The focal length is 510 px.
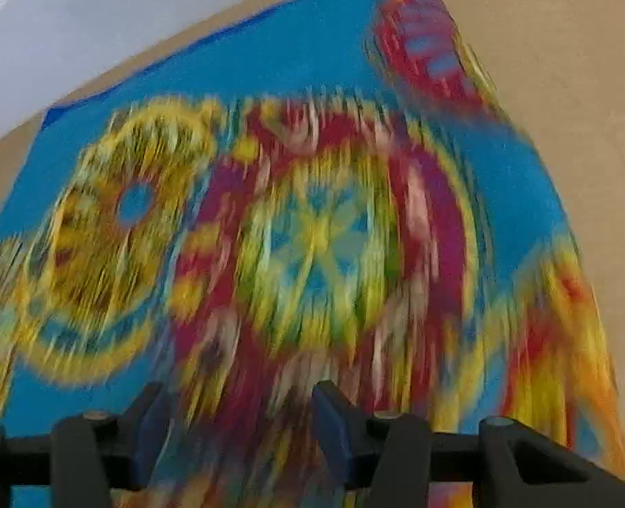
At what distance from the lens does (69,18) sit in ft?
1.47

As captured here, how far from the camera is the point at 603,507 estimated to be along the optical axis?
0.06m

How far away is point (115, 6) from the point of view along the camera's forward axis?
44.9 cm

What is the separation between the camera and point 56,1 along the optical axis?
1.421 feet

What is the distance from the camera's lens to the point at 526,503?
0.07 metres
